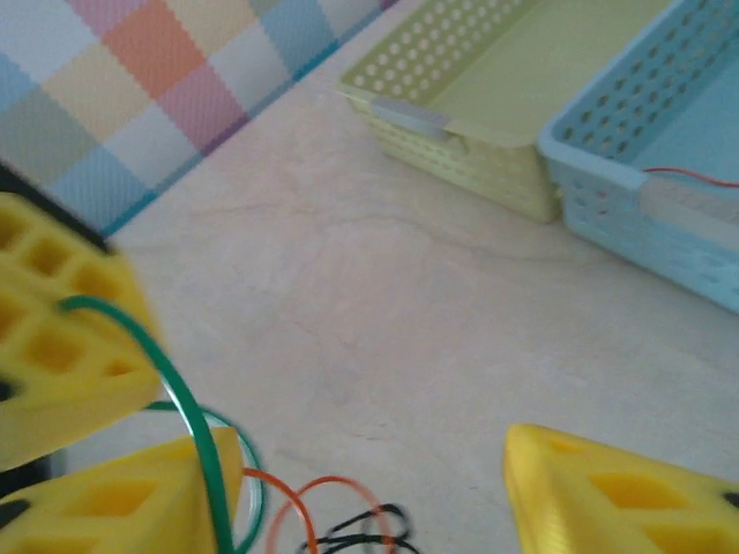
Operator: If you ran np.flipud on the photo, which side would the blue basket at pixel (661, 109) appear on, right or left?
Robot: right
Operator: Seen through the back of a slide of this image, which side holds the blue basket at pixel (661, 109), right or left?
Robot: left
